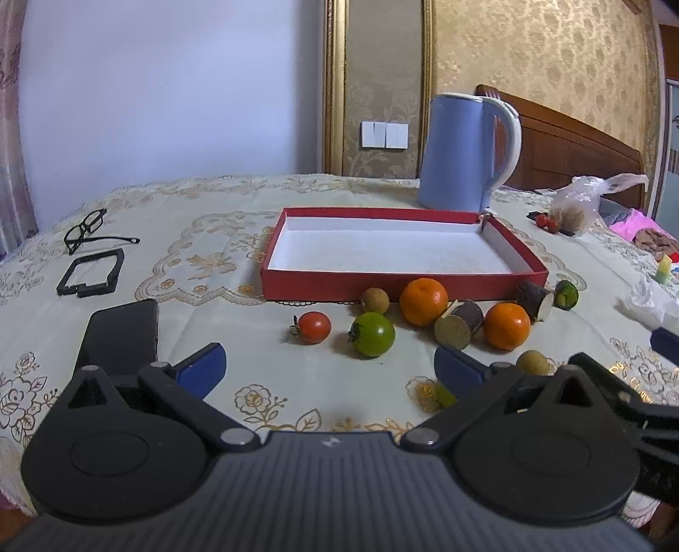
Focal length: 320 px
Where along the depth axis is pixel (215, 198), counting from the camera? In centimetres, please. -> 60.8cm
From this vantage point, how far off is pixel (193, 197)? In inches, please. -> 24.8in
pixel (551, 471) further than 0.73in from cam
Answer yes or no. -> yes
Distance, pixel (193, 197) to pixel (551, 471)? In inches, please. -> 27.8in
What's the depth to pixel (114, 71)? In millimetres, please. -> 754mm
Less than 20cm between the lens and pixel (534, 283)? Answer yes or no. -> no
